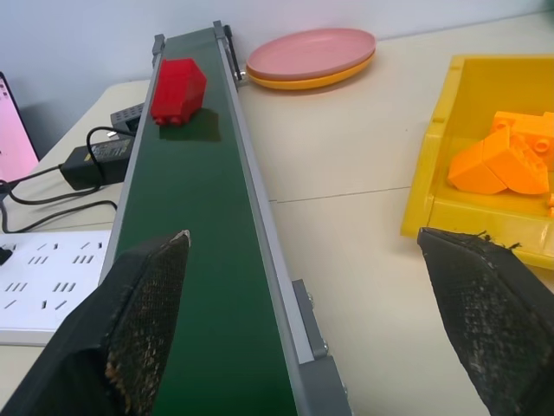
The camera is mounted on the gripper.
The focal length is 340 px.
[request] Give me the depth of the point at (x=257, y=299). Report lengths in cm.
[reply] Close to 15.9 cm.
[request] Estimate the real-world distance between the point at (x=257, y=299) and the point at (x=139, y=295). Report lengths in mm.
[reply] ~97 mm
